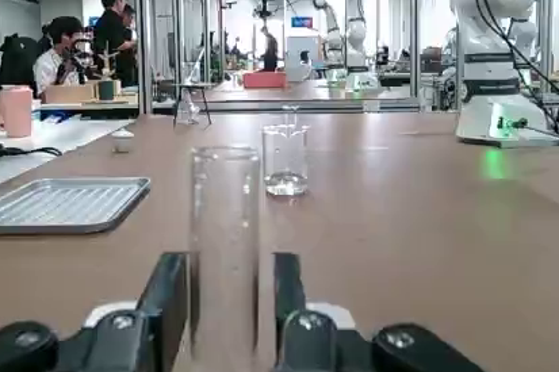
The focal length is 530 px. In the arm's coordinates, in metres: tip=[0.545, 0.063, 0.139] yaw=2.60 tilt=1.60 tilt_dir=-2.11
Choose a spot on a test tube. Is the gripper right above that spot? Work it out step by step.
Test tube: pixel (225, 280)
Going straight down, the gripper lands: below the image
Offset right in the image ≈ 0.000 m
Offset up in the image ≈ -0.023 m (measured in the arm's xy plane; from this camera angle, the point appears above the landing spot)
Image right, in the arm's axes = (cos(yaw), sin(yaw)) = (cos(2.60), sin(2.60)) = (-0.857, 0.516)
Image up, in the arm's axes = (-sin(yaw), cos(yaw)) = (-0.516, -0.857)
Move = offset right · image right + offset up · image up = 0.000 · (-0.857, 0.516) + (-0.023) · (-0.516, -0.857) = (0.012, 0.020) m
New position = tip + move = (0.545, 0.063) + (0.012, 0.020) = (0.557, 0.083) m
Distance to move = √(0.012² + 0.020²) = 0.023 m
Lined up (within 0.02 m)? 0.023 ≥ 0.02, so no
